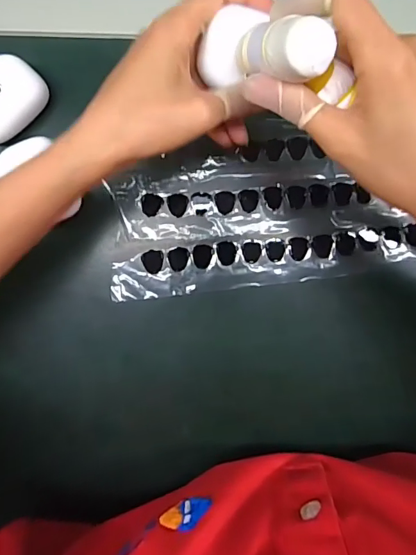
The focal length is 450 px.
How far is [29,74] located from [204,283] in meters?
0.19

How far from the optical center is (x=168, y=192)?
32.6cm

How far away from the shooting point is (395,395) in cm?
34.6

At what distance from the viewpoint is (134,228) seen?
327mm

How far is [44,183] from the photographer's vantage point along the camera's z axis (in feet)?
0.69

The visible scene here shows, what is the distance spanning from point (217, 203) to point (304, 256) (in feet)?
0.25

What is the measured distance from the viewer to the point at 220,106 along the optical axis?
0.698 feet

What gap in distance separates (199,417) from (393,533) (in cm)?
15.0

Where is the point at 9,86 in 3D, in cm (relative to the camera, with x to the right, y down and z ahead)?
(-13.4, -13.4, 29.3)

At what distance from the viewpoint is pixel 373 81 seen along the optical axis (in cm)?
17.3

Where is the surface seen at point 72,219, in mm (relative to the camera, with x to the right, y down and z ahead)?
(-96, -48, 324)

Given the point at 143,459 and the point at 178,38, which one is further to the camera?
the point at 143,459

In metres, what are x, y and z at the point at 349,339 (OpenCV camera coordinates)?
(0.108, 0.039, 0.347)

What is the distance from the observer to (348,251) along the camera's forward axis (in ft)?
1.10

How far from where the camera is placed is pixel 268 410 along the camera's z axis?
358mm

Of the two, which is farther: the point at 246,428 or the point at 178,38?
the point at 246,428

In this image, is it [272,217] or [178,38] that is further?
[272,217]

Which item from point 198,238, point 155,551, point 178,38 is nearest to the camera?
point 178,38

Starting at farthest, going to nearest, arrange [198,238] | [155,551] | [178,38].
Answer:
1. [198,238]
2. [155,551]
3. [178,38]

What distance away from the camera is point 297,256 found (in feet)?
1.11

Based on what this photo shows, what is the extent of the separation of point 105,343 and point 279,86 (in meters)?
0.22

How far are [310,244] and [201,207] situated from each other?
8.7cm

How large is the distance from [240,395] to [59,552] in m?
0.15
